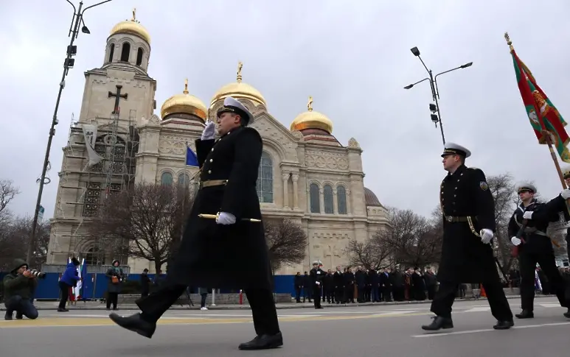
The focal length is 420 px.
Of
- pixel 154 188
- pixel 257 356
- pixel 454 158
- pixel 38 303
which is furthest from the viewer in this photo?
pixel 154 188

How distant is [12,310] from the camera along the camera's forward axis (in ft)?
26.1

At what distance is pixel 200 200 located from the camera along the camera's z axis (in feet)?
11.4

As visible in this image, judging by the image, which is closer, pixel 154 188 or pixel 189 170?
pixel 154 188

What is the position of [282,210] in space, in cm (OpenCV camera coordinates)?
(-20, 293, 3756)

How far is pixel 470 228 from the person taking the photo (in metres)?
4.68

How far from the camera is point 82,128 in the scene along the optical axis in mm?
39031

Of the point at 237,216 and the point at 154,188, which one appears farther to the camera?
the point at 154,188

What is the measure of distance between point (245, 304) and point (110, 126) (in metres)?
29.6

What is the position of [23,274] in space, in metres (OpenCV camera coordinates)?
(-5.17, 1.90, 8.24)

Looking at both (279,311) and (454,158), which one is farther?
(279,311)

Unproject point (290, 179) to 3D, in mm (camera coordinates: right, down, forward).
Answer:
(568, 142, 40031)

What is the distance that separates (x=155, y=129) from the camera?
37688 mm

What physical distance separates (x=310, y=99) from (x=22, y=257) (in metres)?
36.3

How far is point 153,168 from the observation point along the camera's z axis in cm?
3609

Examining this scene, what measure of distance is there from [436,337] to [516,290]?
2589cm

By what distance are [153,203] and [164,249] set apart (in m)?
2.83

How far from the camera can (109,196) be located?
28578 mm

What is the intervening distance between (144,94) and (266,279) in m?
45.3

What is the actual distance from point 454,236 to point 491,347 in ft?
6.02

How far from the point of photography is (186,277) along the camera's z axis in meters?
3.16

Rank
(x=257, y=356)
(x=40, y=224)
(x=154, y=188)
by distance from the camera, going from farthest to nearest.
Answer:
(x=40, y=224) > (x=154, y=188) > (x=257, y=356)

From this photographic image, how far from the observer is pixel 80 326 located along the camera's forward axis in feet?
15.6
